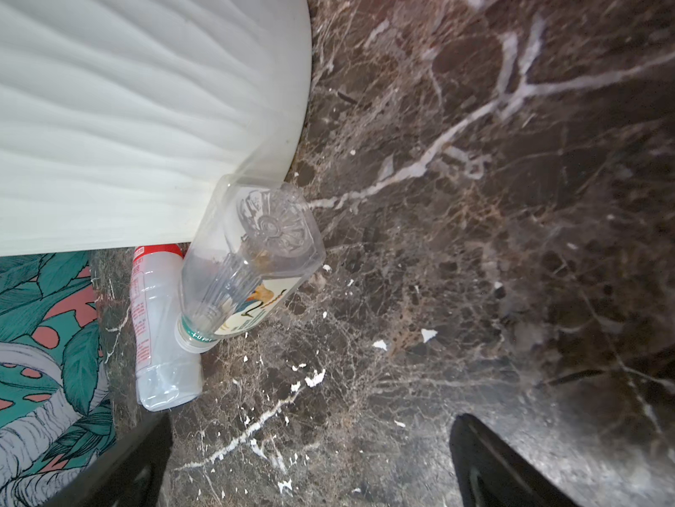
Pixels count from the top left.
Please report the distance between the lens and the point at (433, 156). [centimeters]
approximately 14.6 centimeters
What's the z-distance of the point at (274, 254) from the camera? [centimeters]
approximately 14.6 centimeters
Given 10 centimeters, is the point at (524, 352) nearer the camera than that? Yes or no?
no
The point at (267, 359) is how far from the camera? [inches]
approximately 8.9 inches
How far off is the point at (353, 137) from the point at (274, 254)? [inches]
approximately 3.2 inches
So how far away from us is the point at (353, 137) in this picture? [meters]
approximately 0.171 meters
